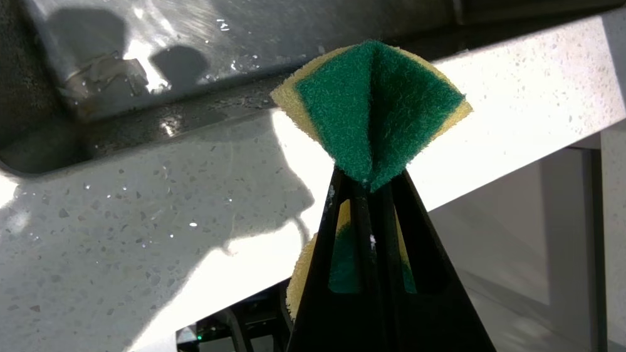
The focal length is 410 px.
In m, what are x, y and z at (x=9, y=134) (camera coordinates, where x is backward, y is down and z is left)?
(-0.210, -0.021, 0.153)

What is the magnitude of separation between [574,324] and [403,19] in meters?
0.476

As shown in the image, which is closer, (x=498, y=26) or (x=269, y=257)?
(x=269, y=257)

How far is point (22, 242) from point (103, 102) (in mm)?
223

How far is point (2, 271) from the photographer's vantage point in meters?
0.183

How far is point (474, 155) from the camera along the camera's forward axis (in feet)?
0.950

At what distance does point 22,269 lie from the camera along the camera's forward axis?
7.34 inches

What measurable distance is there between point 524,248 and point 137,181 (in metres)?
0.567

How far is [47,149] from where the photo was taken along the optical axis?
0.240 m

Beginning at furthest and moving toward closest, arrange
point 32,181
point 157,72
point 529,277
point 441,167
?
point 529,277 > point 157,72 > point 441,167 > point 32,181

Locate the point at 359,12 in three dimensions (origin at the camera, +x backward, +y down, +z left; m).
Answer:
(-0.481, -0.194, -0.056)

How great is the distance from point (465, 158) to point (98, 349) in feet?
0.831

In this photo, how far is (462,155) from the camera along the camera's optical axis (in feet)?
0.936

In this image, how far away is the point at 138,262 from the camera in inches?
8.14

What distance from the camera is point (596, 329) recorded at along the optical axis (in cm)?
50.2

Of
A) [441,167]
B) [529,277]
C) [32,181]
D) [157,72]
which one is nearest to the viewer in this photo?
[32,181]

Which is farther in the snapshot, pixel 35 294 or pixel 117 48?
pixel 117 48

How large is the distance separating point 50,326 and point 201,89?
27.3 centimetres

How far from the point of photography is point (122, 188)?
0.199m

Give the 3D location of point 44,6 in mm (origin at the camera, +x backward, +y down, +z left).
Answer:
(-350, -143, 226)

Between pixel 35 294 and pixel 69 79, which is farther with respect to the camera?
pixel 69 79

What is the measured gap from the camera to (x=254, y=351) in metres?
0.816

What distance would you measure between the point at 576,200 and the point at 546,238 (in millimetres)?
84
